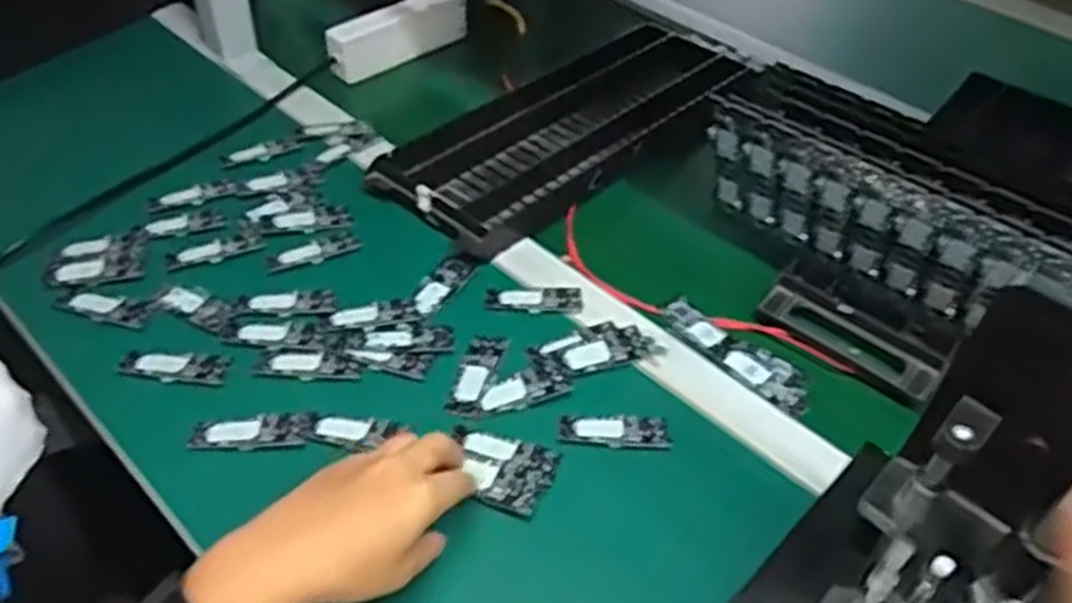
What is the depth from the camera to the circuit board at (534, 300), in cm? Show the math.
Edges: (484, 300), (582, 300)
True span across the line of sight ~ 7.4 cm
Apparent span = 582 - 484 = 98 px
Focal length ~ 850 px
Distance = focal length * true span / apparent span = 850 * 7.4 / 98 = 64.2 cm
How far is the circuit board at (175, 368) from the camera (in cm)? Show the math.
Edges: (119, 363), (226, 371)
True span across the line of sight ~ 7.3 cm
Apparent span = sqrt((226 - 119)**2 + (371 - 363)**2) = 107 px
Distance = focal length * true span / apparent span = 850 * 7.3 / 107 = 58.0 cm
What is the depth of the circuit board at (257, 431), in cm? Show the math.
Edges: (190, 438), (309, 430)
True span across the line of sight ~ 7.6 cm
Apparent span = sqrt((309 - 190)**2 + (438 - 430)**2) = 119 px
Distance = focal length * true span / apparent span = 850 * 7.6 / 119 = 54.3 cm
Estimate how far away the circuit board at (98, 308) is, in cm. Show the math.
Edges: (60, 299), (148, 316)
True span across the line of sight ~ 6.5 cm
Apparent span = sqrt((148 - 60)**2 + (316 - 299)**2) = 90 px
Distance = focal length * true span / apparent span = 850 * 6.5 / 90 = 61.4 cm
